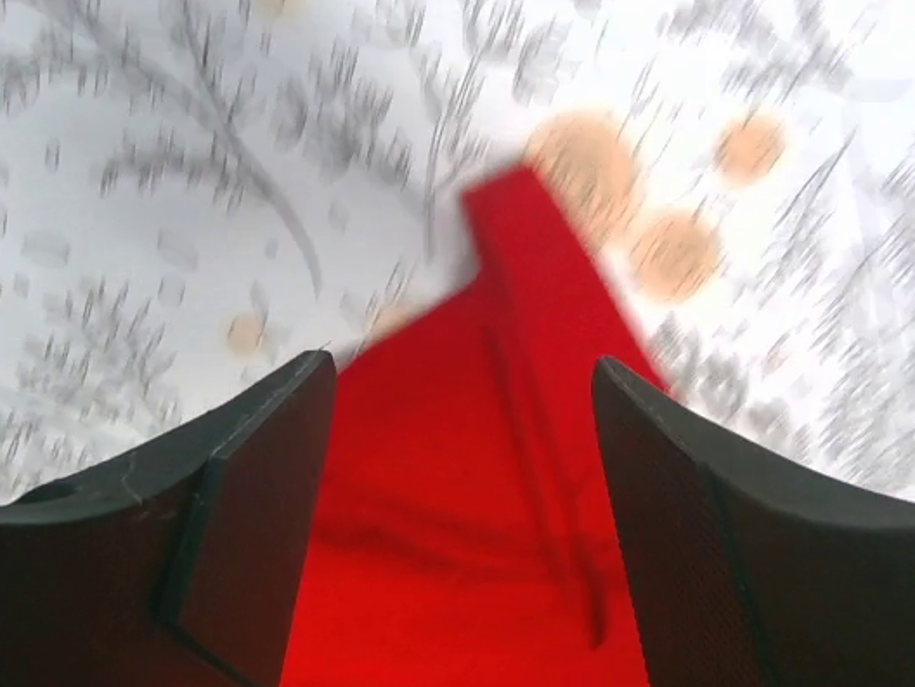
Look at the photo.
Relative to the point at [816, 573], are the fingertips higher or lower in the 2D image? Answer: Higher
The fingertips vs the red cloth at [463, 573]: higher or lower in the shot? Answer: Higher
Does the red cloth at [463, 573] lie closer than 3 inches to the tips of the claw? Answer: No
